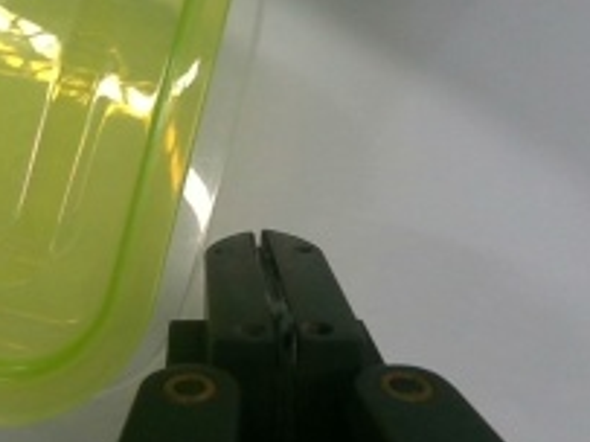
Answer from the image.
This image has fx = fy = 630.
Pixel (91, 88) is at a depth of 14.4 cm.
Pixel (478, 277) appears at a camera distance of 14.6 cm.
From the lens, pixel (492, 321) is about 14.5 cm away.
